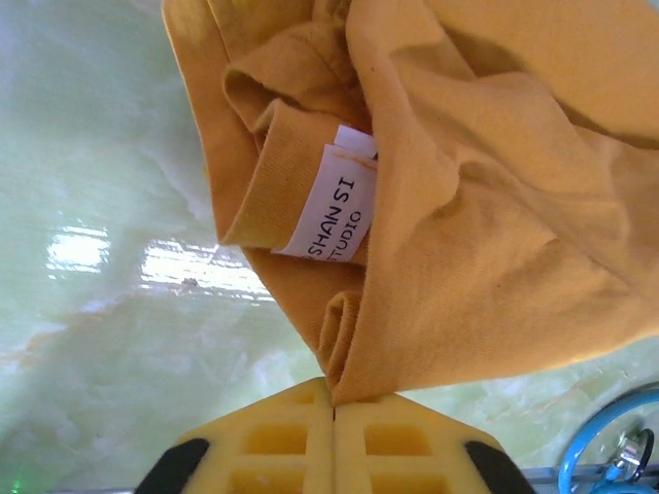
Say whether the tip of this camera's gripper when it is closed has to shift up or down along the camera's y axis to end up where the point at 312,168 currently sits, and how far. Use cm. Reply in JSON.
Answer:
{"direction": "up", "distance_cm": 5.0}

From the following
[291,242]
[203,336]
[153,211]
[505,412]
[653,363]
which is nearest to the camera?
[291,242]

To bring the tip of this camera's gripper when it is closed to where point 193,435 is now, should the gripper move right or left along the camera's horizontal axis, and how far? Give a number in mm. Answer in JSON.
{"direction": "left", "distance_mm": 23}

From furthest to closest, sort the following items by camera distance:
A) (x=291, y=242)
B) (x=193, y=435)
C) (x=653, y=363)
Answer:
(x=653, y=363)
(x=291, y=242)
(x=193, y=435)

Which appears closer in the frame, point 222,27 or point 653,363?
point 222,27

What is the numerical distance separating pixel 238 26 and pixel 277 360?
14.3cm

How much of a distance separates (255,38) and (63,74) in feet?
0.206

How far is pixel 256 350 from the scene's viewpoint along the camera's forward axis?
0.190 meters

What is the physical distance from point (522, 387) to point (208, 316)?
205 millimetres

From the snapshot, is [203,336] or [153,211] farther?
[203,336]

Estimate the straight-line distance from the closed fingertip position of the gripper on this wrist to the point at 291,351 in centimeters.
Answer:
10.5

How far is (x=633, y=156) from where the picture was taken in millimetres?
192

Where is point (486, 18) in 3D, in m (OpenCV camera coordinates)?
(0.063, -0.091, 0.160)

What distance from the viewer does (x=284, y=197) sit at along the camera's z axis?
0.355 ft

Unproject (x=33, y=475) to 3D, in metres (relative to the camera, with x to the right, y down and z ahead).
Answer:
(-0.133, 0.103, 0.180)

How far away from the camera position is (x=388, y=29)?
0.442 ft

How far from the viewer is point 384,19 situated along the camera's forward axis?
0.439 feet

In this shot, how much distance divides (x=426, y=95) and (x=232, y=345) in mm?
133

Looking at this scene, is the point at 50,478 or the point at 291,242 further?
the point at 50,478

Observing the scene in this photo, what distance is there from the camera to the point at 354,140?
0.350 feet

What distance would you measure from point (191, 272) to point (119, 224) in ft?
0.106

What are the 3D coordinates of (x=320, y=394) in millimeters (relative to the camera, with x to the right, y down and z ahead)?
(-2, 30, 81)

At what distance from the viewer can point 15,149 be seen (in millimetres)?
132

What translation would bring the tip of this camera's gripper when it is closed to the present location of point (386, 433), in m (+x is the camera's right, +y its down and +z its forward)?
(0.009, 0.003, -0.024)

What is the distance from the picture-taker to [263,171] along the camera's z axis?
4.10 inches

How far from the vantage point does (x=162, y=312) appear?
16.9 centimetres

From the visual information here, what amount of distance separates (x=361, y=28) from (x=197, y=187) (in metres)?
0.081
